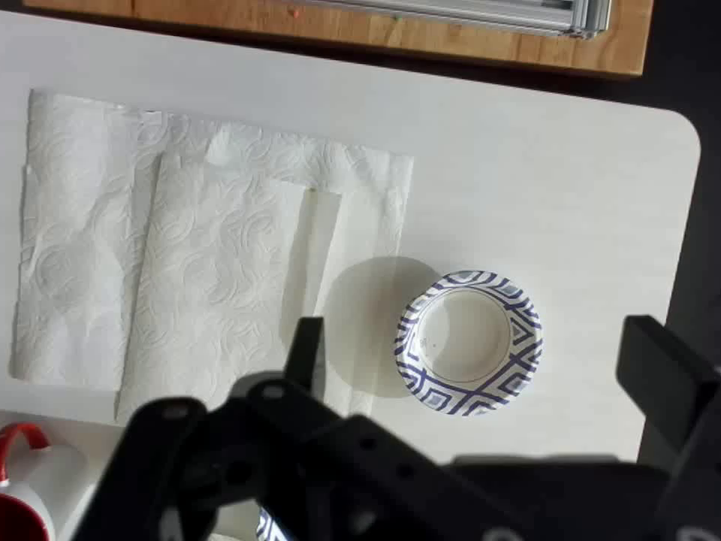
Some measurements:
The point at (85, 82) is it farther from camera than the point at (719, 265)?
No.
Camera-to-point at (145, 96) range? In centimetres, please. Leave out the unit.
52.8
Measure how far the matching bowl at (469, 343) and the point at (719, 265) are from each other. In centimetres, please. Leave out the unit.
55.5
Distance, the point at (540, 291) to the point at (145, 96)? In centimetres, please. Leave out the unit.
43.8
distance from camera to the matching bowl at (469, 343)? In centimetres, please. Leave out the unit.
57.9
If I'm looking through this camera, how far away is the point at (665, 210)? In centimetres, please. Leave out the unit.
57.2
